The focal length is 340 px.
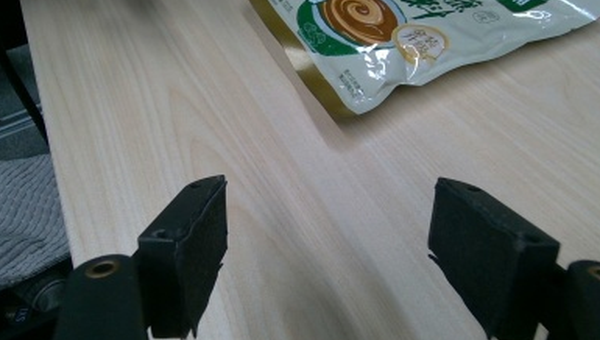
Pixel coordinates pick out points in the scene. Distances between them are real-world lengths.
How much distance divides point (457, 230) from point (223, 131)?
4.87 inches

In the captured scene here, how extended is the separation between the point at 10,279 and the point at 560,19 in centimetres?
38.3

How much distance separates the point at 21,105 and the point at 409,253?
4.302ft

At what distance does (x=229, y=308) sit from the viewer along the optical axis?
13.0 cm

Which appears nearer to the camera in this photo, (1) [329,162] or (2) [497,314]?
(2) [497,314]

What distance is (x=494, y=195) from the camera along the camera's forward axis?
14.6 centimetres

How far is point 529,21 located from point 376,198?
0.151m

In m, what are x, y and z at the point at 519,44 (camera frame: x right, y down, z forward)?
(0.122, -0.070, 0.190)

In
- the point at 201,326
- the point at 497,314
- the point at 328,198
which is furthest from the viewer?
the point at 328,198

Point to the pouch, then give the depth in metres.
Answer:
(424, 33), 0.184 metres

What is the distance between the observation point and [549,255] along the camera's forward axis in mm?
65

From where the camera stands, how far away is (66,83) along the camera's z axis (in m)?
0.200

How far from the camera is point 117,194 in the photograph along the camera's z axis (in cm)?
16.0

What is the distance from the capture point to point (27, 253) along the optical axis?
0.784ft

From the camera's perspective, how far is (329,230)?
14.4 cm

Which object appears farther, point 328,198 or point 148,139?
point 148,139

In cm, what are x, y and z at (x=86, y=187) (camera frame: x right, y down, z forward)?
(-10.4, 0.9, 16.3)

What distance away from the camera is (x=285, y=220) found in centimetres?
14.7
